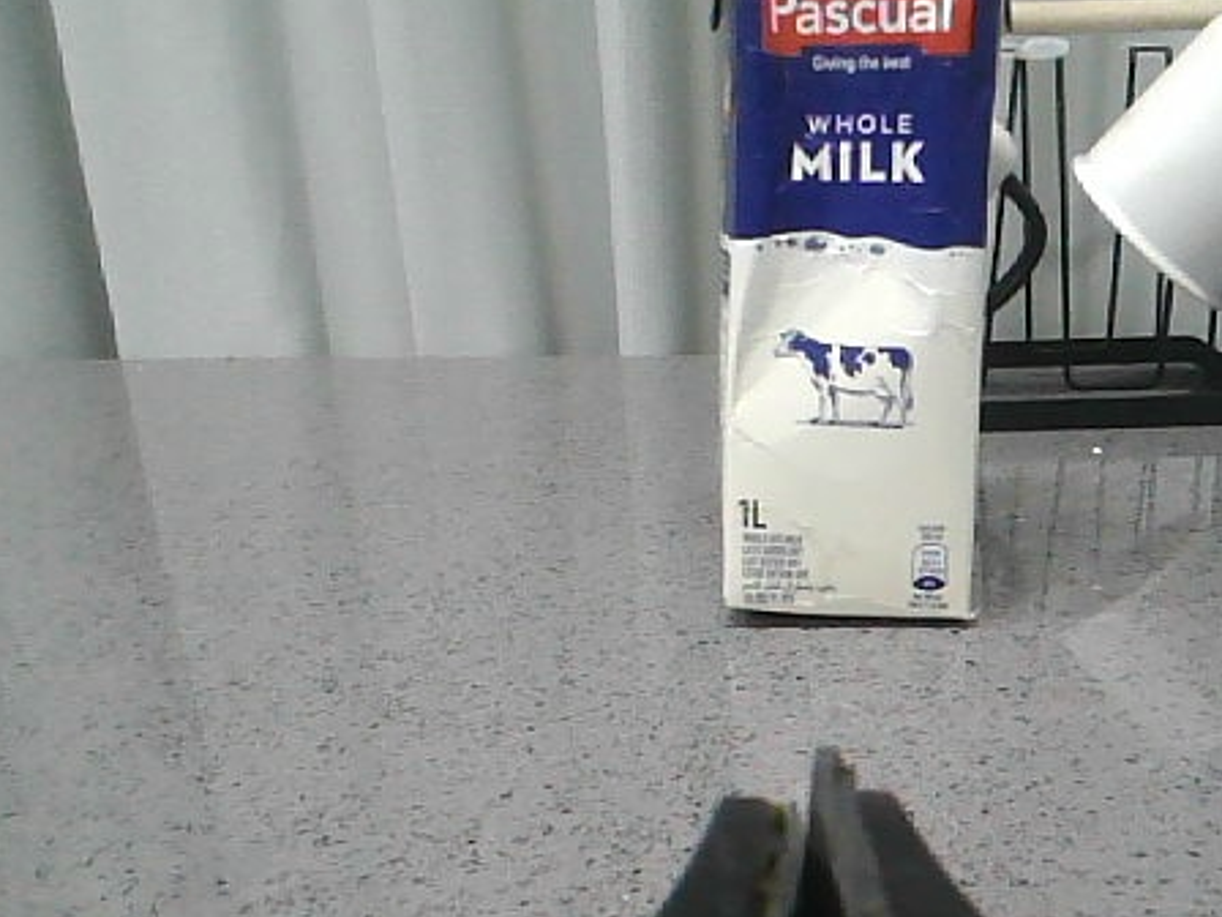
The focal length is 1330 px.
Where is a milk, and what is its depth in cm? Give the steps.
Location: (860, 80)
Edge pixels: (726, 291), (982, 303)
Size in the image = sqrt((982 - 726)^2 + (303 - 291)^2) = 256 px
True size: about 7.0 cm
Distance = focal length * true size / size in the image = 1330 * 7.0 / 256 = 36.4 cm
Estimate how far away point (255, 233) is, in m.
0.769
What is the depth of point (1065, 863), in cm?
28.4
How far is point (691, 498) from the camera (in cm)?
52.4
